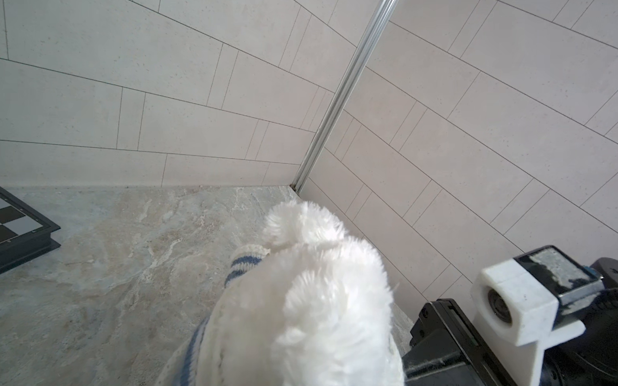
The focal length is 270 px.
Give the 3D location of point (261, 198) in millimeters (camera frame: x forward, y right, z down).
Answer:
(813, -141, 21)

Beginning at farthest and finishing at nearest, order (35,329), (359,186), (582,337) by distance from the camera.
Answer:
(359,186) > (35,329) > (582,337)

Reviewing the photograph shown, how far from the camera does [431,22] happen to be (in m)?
0.714

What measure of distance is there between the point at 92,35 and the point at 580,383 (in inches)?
28.02

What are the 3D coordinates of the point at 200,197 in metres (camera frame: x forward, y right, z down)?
(0.688, -0.271, 0.014)

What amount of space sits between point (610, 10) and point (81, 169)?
41.50 inches

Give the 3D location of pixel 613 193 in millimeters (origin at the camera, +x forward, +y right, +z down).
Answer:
(498, 604, 1)

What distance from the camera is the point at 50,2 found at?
16.49 inches

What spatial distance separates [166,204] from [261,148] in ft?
1.006

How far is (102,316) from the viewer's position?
37.8 centimetres

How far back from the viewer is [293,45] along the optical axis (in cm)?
69.6

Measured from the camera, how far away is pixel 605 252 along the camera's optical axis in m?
0.503

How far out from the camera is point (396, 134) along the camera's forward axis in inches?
30.69

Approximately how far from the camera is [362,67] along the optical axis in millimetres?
837

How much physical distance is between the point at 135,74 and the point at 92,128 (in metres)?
0.124

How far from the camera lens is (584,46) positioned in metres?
0.529

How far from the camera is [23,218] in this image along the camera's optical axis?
40.6 centimetres

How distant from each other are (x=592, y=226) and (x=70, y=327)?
0.921 meters

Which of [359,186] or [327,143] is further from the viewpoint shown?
[327,143]

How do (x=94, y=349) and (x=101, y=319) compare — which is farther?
(x=101, y=319)

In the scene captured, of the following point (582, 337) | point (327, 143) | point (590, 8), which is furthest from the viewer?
point (327, 143)

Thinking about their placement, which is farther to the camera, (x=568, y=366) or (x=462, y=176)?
(x=462, y=176)

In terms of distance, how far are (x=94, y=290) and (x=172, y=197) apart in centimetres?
26.8
